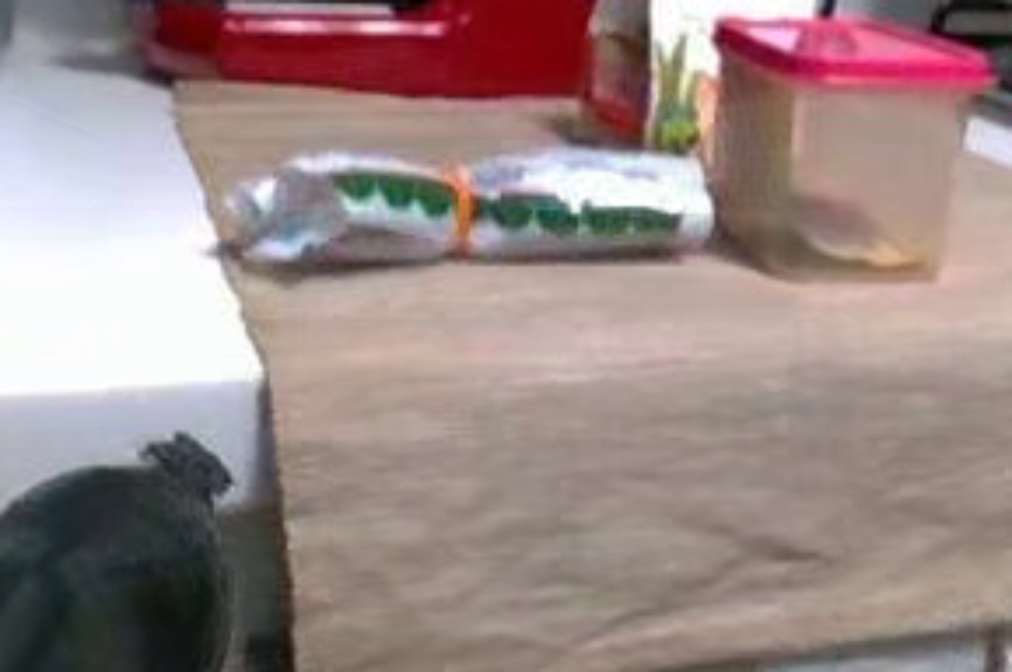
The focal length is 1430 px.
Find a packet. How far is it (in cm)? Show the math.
Location: (562, 201)
Opposite edges: (222, 213), (708, 199)
Size in pixels = √((708 - 222)² + (213 - 199)²) = 486 px
Actual size ≈ 14.4 cm
Distance = focal length · actual size / size in pixels = 1430 · 14.4 / 486 = 42.4 cm
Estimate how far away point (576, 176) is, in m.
0.424
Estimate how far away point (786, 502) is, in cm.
38.7
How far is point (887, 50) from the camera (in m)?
0.420
